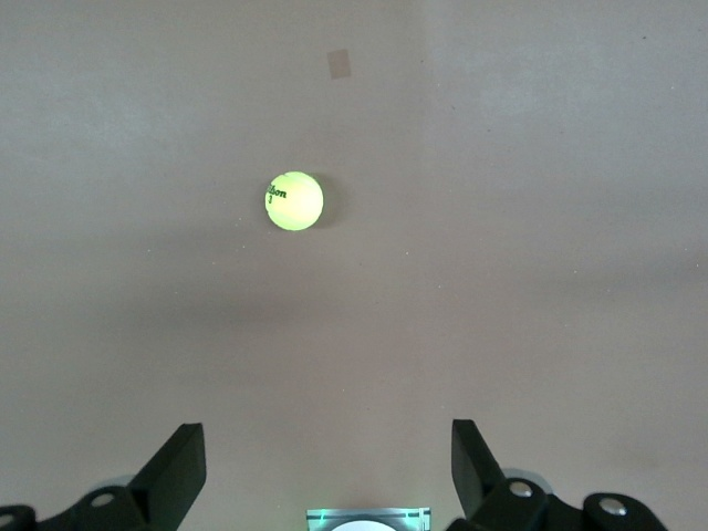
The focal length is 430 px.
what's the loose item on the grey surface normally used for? It's for playing tennis, hit back and forth with rackets.
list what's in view A yellow-green tennis ball, a small brownish square mark on a plain grey surface, two black gripper fingers and part of a lit, clear-edged device at the bottom edge.
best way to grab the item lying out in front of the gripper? Center the fingers on either side of it and close gently, since it can roll away if bumped.
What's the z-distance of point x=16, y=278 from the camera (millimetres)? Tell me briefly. About 576 mm from the camera.
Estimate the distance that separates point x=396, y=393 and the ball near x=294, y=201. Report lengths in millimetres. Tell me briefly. Straight line: 310 mm.
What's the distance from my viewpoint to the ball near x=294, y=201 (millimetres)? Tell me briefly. The camera is 481 mm from the ball near x=294, y=201.
